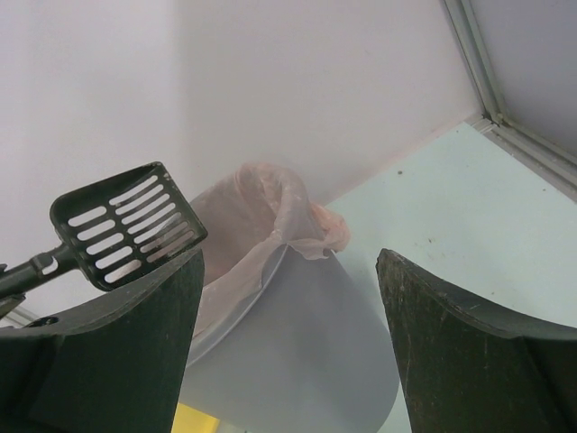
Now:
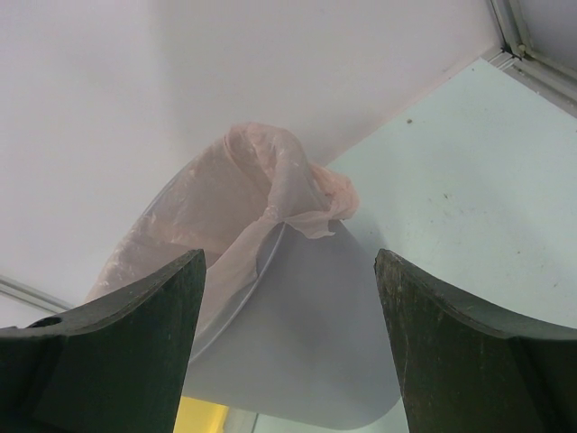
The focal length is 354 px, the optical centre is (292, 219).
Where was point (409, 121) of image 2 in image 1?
[400, 172]
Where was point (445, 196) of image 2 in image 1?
[430, 240]
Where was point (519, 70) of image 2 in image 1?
[497, 135]
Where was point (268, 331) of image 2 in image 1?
[265, 340]
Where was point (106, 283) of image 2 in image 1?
hidden
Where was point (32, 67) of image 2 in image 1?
[64, 100]
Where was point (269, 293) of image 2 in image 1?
[269, 304]
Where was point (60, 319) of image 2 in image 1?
on the gripper
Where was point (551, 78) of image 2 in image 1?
[523, 144]
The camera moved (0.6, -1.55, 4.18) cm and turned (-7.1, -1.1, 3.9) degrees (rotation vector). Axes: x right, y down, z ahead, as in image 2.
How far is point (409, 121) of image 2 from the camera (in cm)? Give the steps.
Match in image 1: (400, 172)
Lens distortion: small
Without the rotation = (400, 172) rotated by (7.1, 1.1, -3.9) degrees = (405, 118)
Shift in x = 405 - 409 = -4 px, too small to triangulate
Depth ≈ 62.0 cm
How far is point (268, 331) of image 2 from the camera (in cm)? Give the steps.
Match in image 1: (265, 340)
Lens distortion: small
Without the rotation = (265, 340) rotated by (7.1, 1.1, -3.9) degrees = (279, 294)
Shift in y = 294 - 331 = -37 px
Pixels from centre = 294 - 219 = 75 px
Depth = (focal length · move down - pixels from centre · move ahead) / shift = (354 · (-1.55) - 75 · 4.18) / (-37) = (-548.7 - 313.5) / (-37) = -862.2 / (-37) = 23.3 cm
